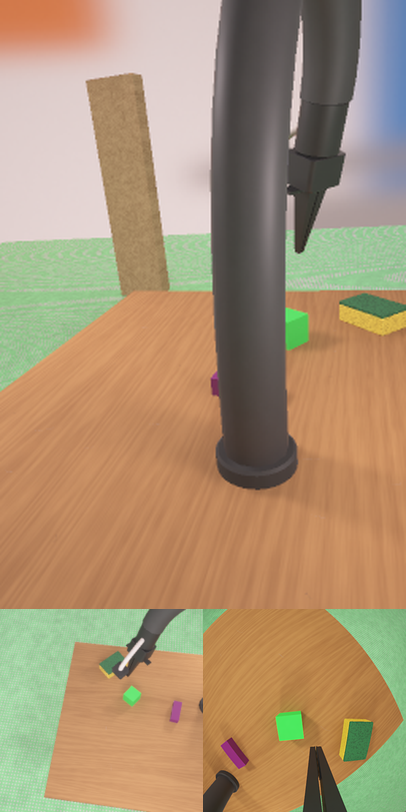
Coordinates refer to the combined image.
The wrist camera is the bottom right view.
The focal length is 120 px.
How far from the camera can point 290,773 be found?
0.956 feet

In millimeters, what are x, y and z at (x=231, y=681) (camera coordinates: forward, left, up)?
(251, 188, 74)

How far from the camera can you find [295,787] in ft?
0.98

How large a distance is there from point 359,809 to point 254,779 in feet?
6.53

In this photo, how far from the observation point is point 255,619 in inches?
9.10

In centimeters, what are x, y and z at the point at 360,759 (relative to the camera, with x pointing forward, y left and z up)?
(25.6, -14.3, -12.7)

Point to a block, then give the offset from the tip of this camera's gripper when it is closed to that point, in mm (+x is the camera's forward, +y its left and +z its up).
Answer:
(289, 726), offset (98, 40, 12)

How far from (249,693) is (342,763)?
31.4cm

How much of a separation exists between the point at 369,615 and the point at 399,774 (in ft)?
7.58

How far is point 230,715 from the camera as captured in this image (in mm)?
262

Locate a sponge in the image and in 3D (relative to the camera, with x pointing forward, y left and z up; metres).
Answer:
[355,739], at (0.247, -0.120, -0.069)

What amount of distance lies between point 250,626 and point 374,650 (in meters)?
1.21

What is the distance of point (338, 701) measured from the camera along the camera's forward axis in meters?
0.27

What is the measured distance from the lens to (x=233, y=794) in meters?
0.30

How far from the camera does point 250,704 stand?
0.859ft

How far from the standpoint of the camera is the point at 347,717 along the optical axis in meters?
0.28
